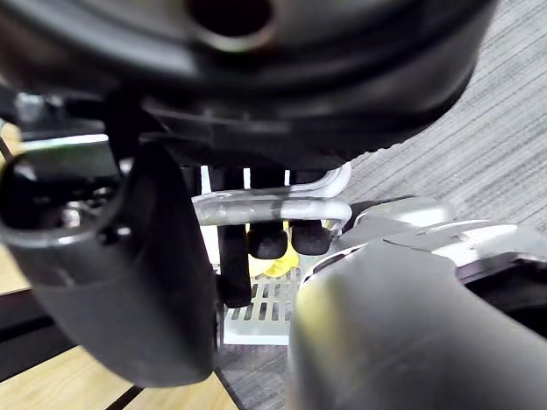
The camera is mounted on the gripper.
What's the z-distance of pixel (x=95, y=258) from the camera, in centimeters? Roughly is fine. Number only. 5
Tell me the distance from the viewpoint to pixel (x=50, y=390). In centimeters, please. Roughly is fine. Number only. 32
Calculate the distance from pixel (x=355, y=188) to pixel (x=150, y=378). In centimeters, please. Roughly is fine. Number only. 64
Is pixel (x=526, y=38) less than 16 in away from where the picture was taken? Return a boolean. False
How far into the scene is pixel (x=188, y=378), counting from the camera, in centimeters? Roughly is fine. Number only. 8
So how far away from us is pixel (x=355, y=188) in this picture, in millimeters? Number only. 662
